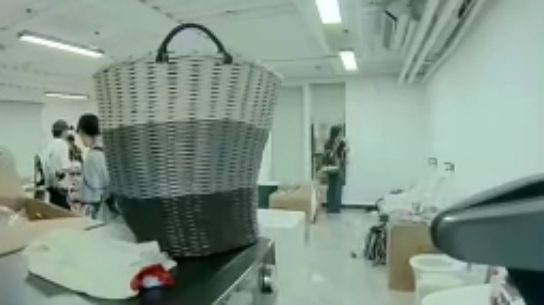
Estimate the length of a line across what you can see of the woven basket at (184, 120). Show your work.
Real size: about 36.3 cm
Edge pixels: (107, 154), (269, 127)
Size in pixels = sqrt((269 - 107)^2 + (154 - 127)^2) = 164 px
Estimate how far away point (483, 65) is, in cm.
243.8
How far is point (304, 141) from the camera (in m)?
4.715
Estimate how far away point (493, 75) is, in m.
2.231
